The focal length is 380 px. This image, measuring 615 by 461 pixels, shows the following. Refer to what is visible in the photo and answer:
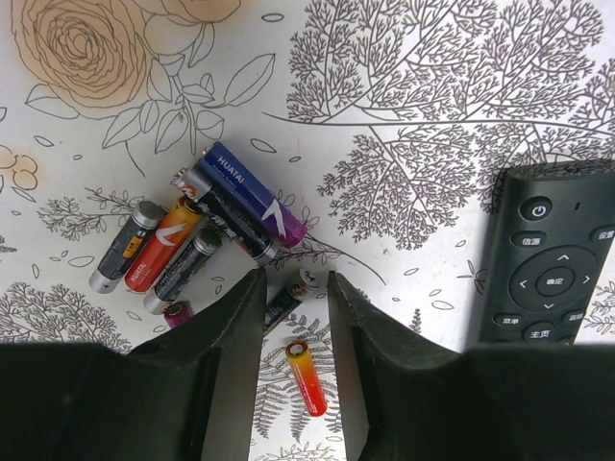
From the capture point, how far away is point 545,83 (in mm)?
112

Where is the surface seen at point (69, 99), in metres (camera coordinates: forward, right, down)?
(0.116, -0.072, -0.042)

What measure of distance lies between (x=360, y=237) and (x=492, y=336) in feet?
0.221

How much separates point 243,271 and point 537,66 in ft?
0.390

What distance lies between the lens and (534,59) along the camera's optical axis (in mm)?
109

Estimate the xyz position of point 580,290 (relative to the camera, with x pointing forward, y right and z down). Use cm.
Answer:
(13.4, 10.1, 2.0)

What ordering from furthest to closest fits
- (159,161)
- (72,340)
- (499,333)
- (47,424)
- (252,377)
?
(72,340) > (499,333) > (159,161) > (252,377) > (47,424)

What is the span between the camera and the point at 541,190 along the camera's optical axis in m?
0.116

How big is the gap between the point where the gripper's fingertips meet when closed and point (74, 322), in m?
0.101

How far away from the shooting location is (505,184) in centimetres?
12.2

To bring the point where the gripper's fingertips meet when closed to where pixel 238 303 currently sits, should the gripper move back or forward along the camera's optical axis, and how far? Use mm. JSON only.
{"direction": "back", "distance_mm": 44}

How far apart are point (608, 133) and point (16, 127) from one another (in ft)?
0.626

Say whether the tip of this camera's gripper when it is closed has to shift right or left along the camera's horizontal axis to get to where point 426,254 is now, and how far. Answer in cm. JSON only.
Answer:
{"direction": "right", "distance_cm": 5.0}

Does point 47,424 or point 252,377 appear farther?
point 252,377

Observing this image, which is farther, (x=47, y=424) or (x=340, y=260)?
(x=340, y=260)

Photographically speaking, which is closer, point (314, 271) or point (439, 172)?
point (439, 172)

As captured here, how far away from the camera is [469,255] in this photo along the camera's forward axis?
144 mm

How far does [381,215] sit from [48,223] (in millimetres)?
123

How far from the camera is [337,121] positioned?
119mm

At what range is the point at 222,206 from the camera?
0.125 metres

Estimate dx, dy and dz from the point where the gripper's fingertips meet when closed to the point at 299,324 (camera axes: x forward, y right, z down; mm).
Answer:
(14, 1, 21)

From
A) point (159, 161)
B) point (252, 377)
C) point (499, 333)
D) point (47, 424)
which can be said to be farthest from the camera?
point (499, 333)

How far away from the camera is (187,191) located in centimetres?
12.1

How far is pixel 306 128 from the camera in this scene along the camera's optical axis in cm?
12.0

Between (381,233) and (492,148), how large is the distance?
0.047 meters

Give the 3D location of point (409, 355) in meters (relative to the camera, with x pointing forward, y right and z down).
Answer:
(0.070, 0.020, 0.023)
